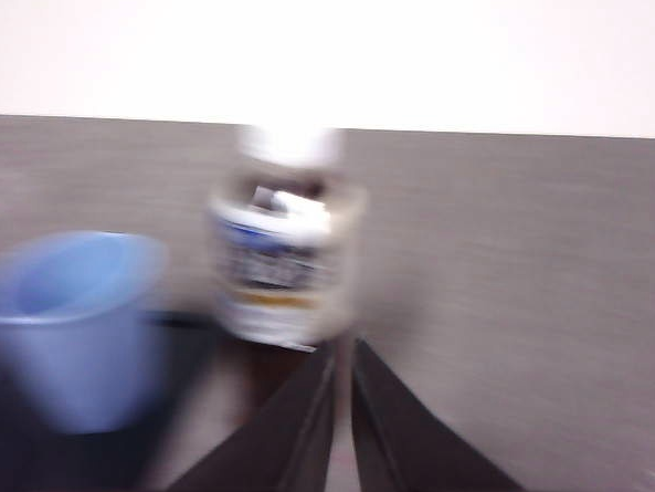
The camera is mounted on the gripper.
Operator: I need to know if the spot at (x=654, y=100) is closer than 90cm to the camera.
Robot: yes
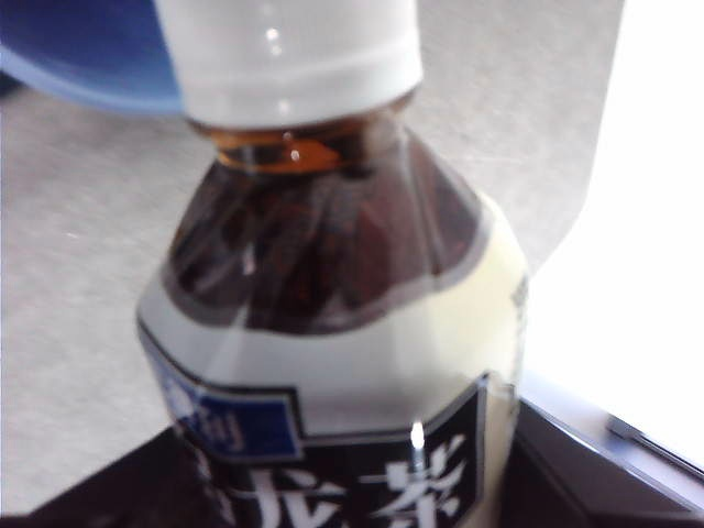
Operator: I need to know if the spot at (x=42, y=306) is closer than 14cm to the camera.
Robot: no
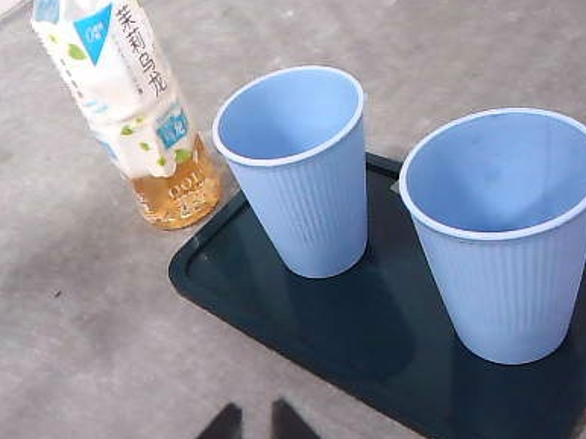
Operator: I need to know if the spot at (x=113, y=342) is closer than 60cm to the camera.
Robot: yes
